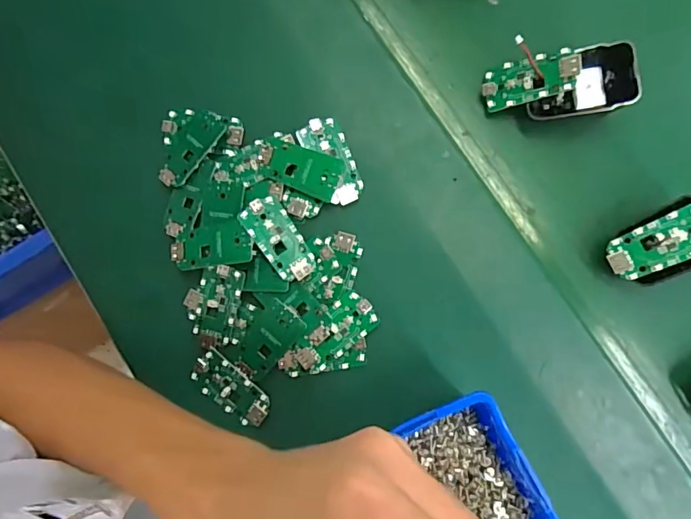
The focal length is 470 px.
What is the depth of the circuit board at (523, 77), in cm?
32.5
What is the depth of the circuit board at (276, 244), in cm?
33.4
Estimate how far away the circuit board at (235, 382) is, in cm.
34.0
